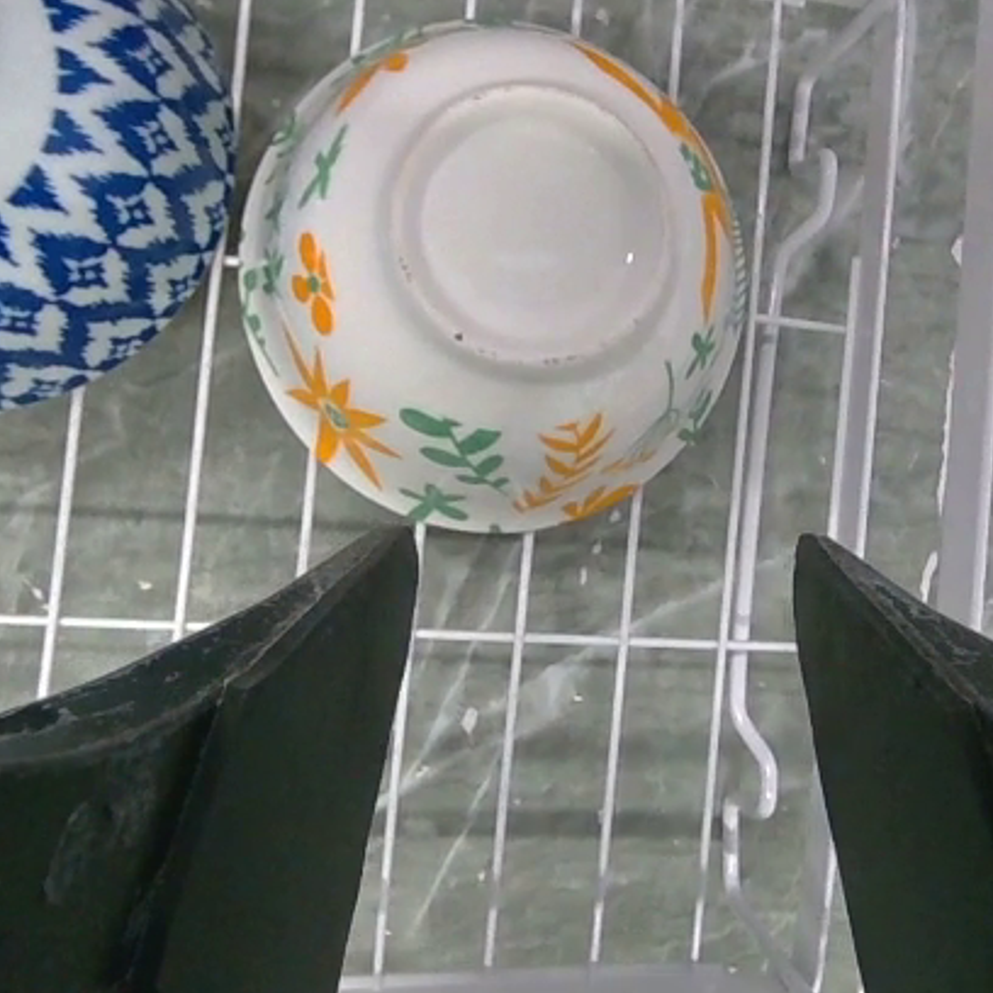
[request] What's the sun-patterned bowl at <497, 271>'s width?
A. 7.4 cm
B. 10.7 cm
[reply] B
[request] i need the depth for the sun-patterned bowl at <497, 271>
A. 31.3 cm
B. 17.0 cm
[reply] B
[request] From the camera, how far is the blue-and-white bowl at <37, 125>?
A. 16.3 cm
B. 8.6 cm
[reply] A
